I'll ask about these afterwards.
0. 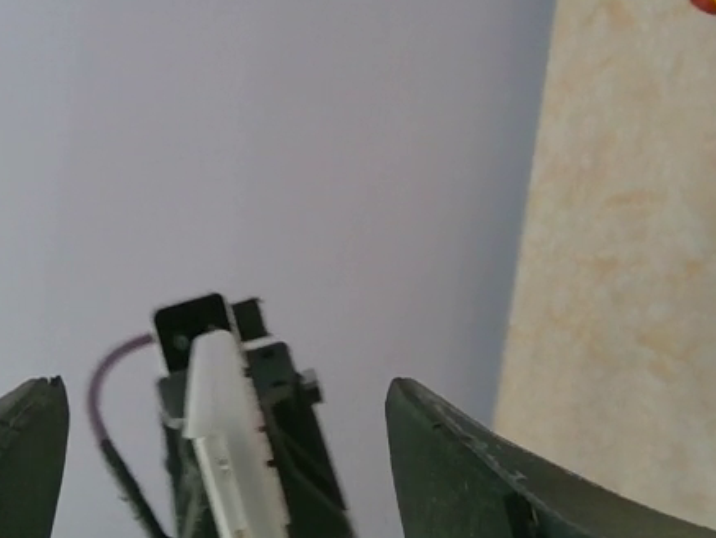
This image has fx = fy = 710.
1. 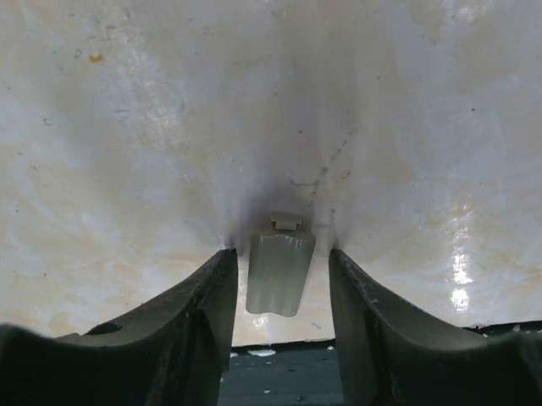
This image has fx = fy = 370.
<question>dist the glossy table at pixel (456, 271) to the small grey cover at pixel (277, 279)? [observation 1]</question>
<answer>7.4 cm.</answer>
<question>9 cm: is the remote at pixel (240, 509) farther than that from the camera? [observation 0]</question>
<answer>Yes.</answer>
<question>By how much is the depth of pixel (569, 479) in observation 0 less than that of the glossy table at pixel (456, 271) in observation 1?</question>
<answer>4.9 cm.</answer>
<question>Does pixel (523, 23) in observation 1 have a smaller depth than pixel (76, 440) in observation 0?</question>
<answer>Yes.</answer>
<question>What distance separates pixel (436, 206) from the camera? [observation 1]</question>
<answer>12.9 cm.</answer>
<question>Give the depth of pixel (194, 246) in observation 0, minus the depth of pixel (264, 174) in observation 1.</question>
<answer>57.1 cm.</answer>
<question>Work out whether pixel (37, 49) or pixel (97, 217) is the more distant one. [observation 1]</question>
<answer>Pixel (97, 217).</answer>
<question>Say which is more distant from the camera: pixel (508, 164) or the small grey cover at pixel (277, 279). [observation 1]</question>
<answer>The small grey cover at pixel (277, 279).</answer>
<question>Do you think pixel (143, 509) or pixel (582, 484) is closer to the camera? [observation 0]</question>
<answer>Pixel (582, 484).</answer>
